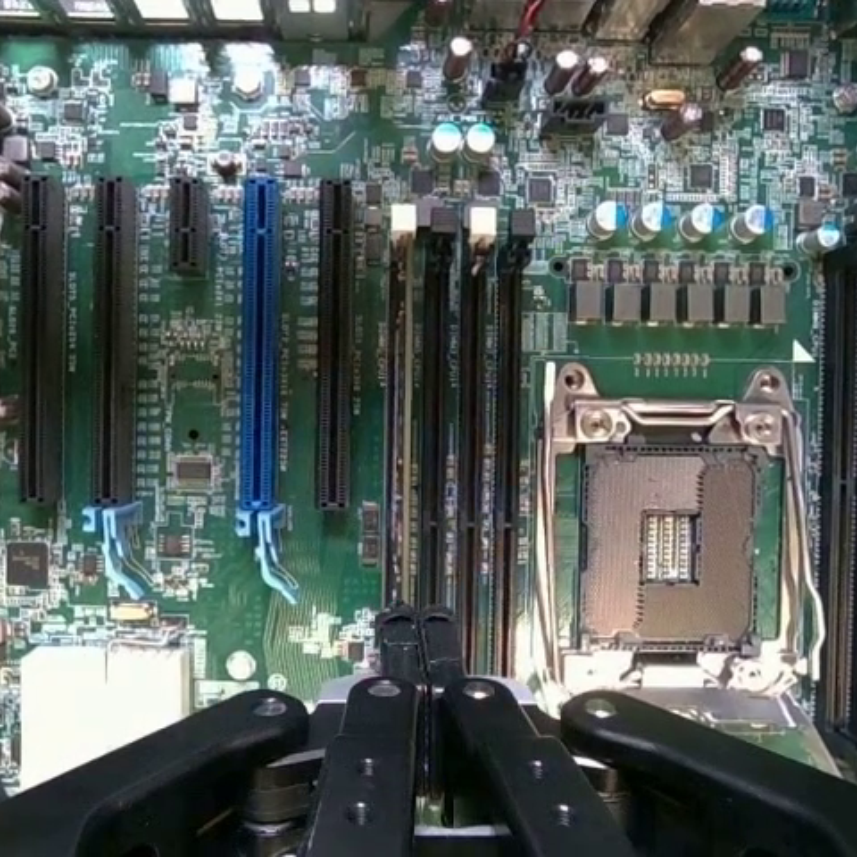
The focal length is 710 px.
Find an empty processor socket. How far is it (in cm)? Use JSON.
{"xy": [670, 538], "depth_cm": 19.8}
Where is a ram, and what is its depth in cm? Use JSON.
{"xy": [406, 411], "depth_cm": 19.6}
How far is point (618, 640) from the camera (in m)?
0.20
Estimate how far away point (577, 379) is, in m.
0.20
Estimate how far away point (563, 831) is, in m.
0.07
